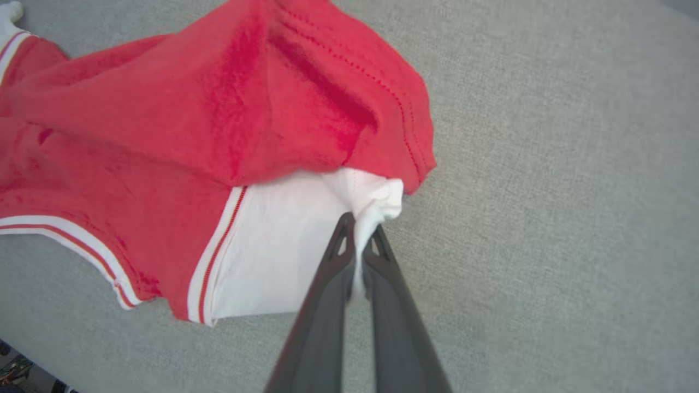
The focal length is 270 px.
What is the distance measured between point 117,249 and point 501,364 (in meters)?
0.265

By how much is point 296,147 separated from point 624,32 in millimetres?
275

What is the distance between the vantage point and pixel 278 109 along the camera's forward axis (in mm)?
153

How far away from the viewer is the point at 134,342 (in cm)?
18.1

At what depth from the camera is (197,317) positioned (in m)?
0.163

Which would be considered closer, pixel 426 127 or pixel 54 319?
pixel 426 127

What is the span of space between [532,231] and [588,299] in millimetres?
59

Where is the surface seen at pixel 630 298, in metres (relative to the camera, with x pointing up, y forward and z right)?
(-0.070, 0.172, 0.192)

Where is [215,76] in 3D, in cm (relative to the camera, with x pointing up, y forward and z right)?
(6.9, 15.4, -7.7)

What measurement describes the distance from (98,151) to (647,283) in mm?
387

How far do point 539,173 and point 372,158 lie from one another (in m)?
0.125

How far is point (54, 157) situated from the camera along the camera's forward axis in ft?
0.566

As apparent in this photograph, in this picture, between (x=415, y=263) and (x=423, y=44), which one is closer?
(x=415, y=263)

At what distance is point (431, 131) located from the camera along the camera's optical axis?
16.8 centimetres

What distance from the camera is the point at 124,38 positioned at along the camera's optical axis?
0.199m

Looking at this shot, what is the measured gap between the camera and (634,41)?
19.8 cm

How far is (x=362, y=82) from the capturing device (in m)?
0.140

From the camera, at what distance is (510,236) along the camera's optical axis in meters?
0.175

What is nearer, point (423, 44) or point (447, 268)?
point (447, 268)

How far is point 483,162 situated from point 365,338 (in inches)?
5.49

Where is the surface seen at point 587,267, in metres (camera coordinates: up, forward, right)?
(-0.048, 0.174, 0.160)
